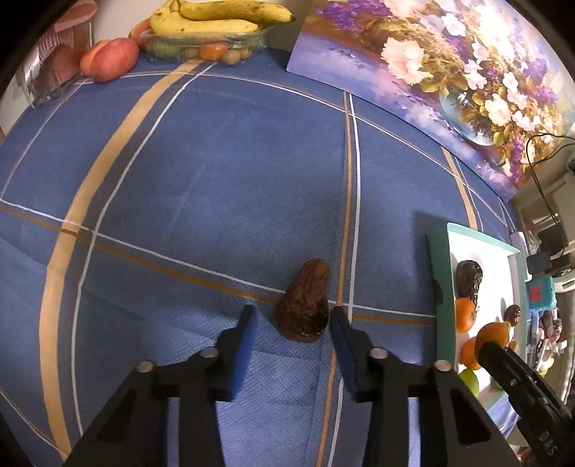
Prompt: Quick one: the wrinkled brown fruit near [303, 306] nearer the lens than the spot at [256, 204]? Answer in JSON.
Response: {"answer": true}

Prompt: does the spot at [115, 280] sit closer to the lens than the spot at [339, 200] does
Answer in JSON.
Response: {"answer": true}

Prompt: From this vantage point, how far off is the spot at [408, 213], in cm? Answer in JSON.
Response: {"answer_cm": 20.3}

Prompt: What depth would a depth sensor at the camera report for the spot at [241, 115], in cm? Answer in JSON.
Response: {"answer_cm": 18.2}

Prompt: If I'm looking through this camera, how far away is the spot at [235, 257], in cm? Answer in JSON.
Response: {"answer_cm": 14.4}

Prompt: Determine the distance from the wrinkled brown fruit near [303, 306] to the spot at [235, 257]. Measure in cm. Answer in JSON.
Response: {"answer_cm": 5.6}

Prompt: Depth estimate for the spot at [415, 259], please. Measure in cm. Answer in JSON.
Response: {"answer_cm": 18.9}

